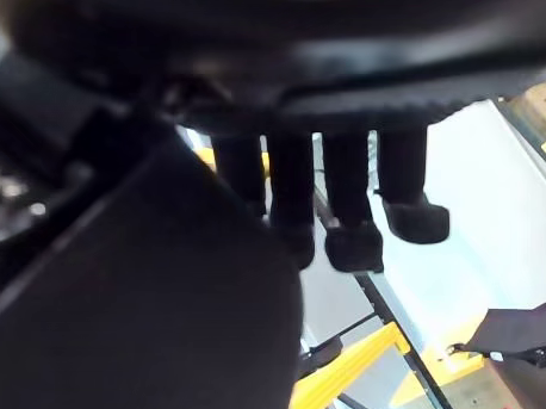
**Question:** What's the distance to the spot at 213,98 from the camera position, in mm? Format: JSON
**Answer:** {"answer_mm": 62}

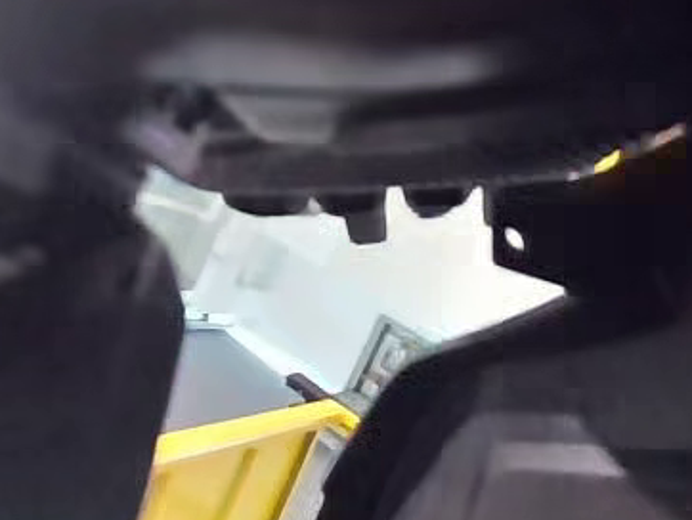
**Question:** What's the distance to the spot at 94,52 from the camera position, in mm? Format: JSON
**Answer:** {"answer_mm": 62}

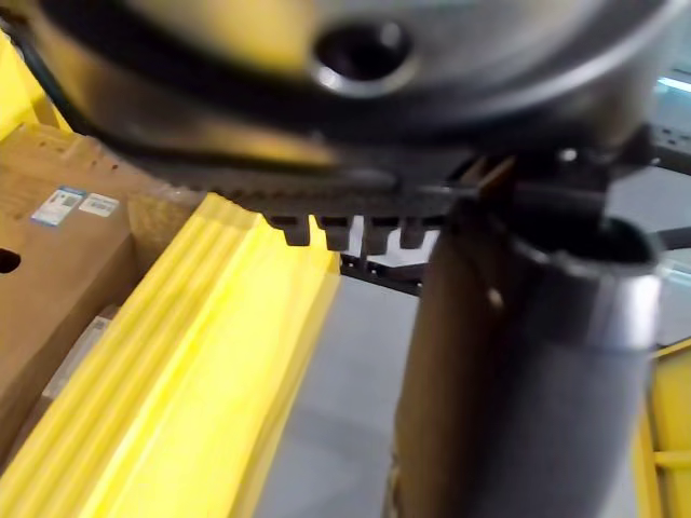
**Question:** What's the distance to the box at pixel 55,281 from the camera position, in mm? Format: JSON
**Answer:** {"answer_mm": 391}

